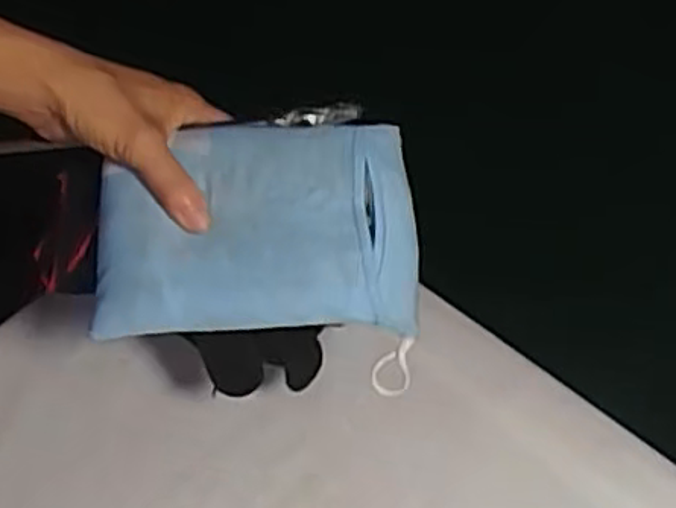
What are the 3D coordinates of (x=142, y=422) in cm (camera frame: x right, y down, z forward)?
(-12.5, 10.7, 56.2)

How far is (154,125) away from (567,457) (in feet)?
1.03

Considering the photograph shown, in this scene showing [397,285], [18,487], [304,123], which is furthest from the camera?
[18,487]

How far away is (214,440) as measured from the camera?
55.8 cm

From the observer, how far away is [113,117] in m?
0.44

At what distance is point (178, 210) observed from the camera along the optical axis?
0.45 meters

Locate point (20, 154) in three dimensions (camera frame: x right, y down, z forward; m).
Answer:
(-0.178, -0.056, 0.486)

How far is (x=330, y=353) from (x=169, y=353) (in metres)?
0.11

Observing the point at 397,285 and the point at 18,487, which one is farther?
the point at 18,487

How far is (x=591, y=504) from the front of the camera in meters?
0.53

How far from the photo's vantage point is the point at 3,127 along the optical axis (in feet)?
1.55

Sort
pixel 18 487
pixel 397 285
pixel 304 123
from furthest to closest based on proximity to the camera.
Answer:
1. pixel 18 487
2. pixel 304 123
3. pixel 397 285

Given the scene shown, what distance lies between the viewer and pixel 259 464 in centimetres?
55.0

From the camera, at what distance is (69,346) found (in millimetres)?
588

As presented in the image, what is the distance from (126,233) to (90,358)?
0.552 feet

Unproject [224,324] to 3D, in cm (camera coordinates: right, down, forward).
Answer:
(-5.7, 3.5, 44.4)

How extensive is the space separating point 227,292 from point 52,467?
195mm

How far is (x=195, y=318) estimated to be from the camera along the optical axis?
44.2 cm

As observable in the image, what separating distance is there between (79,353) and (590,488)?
0.33 meters

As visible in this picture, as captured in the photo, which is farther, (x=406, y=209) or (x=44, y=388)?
(x=44, y=388)

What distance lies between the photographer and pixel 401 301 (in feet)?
1.43

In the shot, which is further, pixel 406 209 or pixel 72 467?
pixel 72 467

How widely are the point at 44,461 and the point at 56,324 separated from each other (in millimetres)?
99
